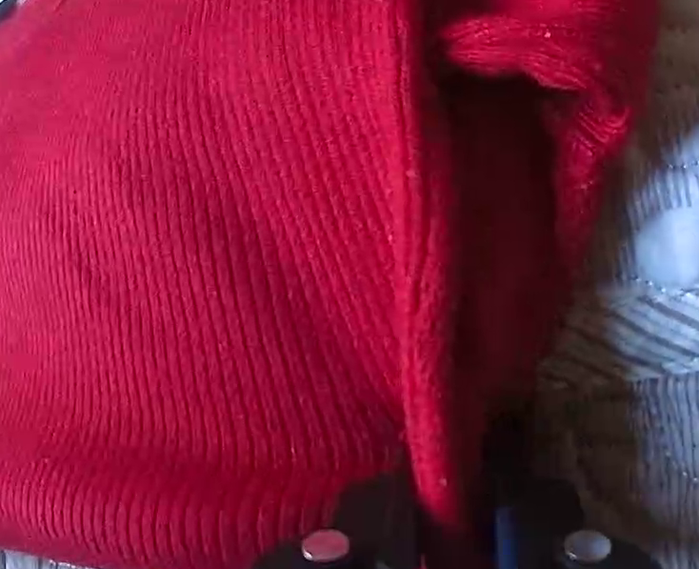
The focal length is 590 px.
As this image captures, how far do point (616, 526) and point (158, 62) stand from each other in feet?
0.540

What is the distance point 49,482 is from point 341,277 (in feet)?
0.338

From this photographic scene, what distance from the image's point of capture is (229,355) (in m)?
0.123

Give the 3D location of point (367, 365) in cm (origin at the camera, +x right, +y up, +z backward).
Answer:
(0.3, -1.5, -11.2)

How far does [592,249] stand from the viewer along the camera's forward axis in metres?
0.104

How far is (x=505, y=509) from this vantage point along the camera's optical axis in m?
0.082

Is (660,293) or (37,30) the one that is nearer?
(660,293)

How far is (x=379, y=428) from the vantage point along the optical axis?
109mm

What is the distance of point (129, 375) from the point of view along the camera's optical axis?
0.137 m

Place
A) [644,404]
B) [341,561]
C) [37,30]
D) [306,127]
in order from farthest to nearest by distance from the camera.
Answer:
[37,30] → [306,127] → [644,404] → [341,561]

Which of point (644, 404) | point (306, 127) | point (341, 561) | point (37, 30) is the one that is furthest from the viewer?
point (37, 30)

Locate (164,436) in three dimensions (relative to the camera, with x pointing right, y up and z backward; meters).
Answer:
(-0.045, -0.035, -0.130)

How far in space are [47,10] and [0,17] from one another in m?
0.078

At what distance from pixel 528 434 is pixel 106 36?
191 millimetres

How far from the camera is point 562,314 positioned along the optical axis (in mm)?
104

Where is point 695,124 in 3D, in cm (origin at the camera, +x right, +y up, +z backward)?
(6.6, 3.2, -9.6)

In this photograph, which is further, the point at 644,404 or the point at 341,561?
the point at 644,404

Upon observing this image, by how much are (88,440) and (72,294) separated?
0.041m

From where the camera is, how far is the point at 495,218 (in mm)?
99

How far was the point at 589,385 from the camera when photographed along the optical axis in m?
0.100

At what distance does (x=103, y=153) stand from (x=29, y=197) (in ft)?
0.152

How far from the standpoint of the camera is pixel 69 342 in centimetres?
15.4

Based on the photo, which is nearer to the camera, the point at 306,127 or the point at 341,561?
the point at 341,561
